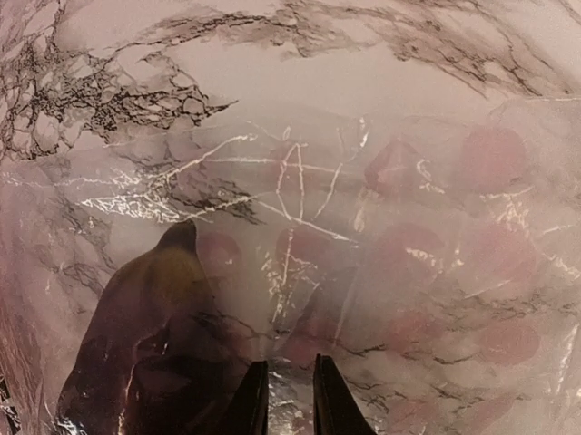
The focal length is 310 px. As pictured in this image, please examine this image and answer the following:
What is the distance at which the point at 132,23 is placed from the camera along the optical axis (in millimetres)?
161

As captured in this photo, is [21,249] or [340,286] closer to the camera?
[340,286]

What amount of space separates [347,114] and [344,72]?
0.02 m

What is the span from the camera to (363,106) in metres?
0.13

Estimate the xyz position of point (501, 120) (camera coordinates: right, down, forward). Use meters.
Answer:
(0.101, -0.044, 0.116)

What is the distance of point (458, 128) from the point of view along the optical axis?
11.9cm

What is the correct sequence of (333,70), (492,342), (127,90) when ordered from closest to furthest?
(492,342), (333,70), (127,90)

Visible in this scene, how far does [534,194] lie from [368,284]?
0.09 metres

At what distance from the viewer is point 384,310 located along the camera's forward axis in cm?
11.7

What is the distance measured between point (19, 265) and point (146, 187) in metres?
0.12

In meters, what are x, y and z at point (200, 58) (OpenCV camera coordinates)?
(-0.044, -0.082, 0.146)

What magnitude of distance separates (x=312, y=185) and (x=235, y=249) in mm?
42

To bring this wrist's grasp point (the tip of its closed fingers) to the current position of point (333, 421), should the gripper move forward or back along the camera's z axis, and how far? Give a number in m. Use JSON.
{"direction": "back", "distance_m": 0.034}

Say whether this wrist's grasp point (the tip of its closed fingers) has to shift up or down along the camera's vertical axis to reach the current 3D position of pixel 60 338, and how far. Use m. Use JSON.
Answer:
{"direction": "down", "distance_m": 0.023}

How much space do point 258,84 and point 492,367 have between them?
0.17 m

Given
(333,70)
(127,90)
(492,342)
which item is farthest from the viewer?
(127,90)

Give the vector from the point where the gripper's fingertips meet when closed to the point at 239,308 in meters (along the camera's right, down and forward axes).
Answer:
(-0.021, -0.012, 0.034)

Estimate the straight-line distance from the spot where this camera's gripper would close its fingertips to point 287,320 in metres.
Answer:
0.03

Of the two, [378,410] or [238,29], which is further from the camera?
[238,29]

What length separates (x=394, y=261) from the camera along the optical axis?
119mm

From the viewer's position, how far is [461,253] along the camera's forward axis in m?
0.11

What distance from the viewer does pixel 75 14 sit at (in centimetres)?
17.8

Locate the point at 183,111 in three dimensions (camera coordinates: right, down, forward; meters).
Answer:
(-0.049, -0.051, 0.144)

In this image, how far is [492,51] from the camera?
0.392 ft

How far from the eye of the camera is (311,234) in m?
0.13

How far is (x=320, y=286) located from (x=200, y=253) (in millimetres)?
54

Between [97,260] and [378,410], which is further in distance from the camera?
[97,260]
